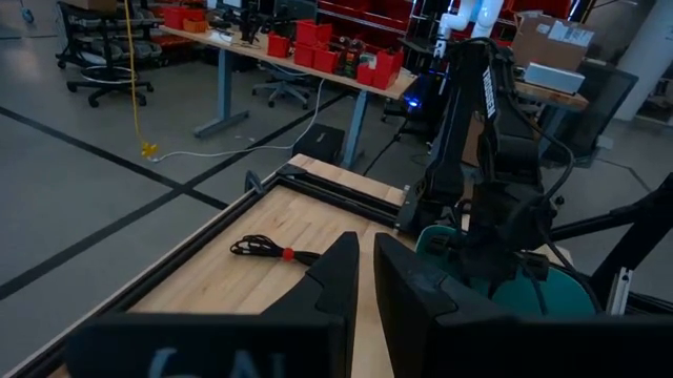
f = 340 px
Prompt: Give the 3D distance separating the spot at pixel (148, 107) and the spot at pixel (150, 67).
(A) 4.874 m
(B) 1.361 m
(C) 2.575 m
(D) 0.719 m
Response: (B)

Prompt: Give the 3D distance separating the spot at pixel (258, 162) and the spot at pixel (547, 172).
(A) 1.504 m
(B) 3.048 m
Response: (B)

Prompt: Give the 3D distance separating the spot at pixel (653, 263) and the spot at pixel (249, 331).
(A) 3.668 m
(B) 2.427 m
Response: (A)

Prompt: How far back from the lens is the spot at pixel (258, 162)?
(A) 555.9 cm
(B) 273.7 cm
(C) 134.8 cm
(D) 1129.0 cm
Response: (B)

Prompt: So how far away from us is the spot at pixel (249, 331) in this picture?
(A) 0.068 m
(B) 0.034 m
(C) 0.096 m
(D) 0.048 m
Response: (B)

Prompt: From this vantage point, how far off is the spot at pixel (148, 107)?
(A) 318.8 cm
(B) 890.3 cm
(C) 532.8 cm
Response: (A)

